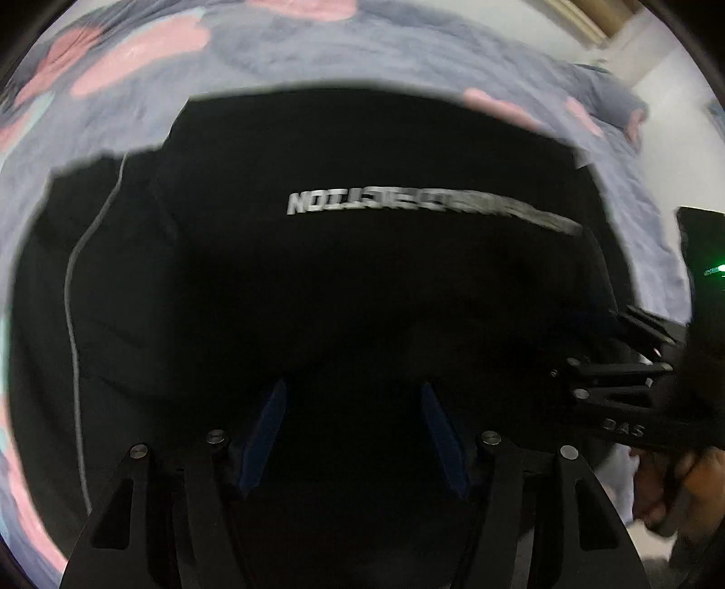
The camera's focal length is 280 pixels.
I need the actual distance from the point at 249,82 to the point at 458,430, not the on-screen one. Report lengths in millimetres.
338
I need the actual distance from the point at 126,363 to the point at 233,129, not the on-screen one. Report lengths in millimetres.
179
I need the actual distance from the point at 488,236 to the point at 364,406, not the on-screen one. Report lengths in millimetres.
115
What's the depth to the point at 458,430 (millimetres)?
84
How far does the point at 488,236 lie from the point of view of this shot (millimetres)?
144
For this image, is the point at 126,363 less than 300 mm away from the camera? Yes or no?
Yes
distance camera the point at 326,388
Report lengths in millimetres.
131
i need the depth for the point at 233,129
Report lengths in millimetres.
164
